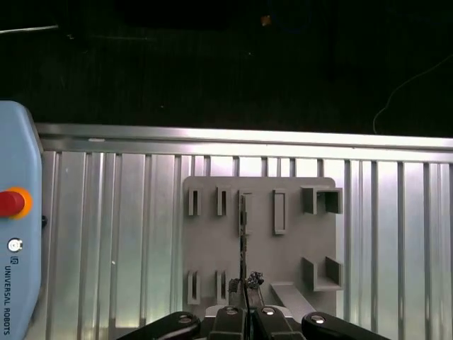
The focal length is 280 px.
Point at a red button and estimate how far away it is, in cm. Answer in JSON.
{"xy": [11, 201], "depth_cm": 30.9}
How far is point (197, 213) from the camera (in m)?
0.372
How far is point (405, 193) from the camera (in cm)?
40.0
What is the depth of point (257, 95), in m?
1.223
